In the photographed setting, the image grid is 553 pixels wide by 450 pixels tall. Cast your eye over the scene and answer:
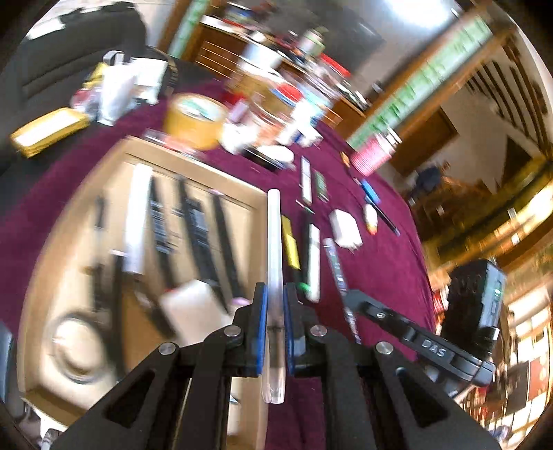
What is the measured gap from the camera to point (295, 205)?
364mm

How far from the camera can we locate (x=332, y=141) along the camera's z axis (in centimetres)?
64.9

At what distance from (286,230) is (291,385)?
8.40 inches

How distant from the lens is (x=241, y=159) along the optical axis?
351mm

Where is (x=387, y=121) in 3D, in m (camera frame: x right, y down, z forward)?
(0.770, -0.763, 1.163)

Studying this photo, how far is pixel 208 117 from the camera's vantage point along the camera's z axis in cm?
32.0

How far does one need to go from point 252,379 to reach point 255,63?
51.7cm

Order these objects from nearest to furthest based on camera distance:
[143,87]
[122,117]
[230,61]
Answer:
[122,117] → [143,87] → [230,61]

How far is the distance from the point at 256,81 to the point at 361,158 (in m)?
0.436

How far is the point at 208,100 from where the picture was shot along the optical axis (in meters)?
0.315

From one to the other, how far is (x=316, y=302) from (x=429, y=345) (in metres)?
0.183

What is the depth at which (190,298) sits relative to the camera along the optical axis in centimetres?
16.6

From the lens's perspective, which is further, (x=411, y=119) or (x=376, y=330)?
(x=411, y=119)

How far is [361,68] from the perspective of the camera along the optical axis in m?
2.842

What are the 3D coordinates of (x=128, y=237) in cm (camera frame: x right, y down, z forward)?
(-14.4, 0.4, 17.1)

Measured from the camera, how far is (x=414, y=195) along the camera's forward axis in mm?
2933

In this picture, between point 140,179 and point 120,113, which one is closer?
point 140,179
